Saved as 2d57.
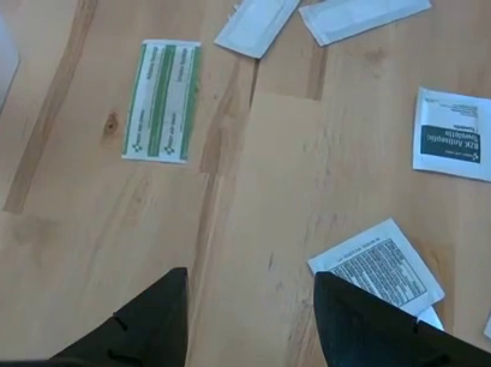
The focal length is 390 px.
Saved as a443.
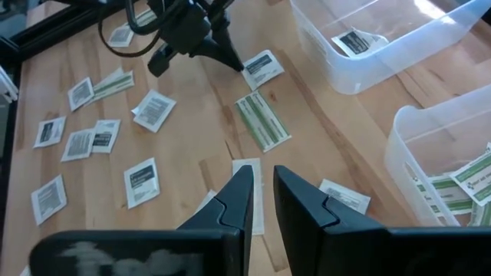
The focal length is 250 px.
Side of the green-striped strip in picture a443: right.
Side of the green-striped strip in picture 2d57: left.
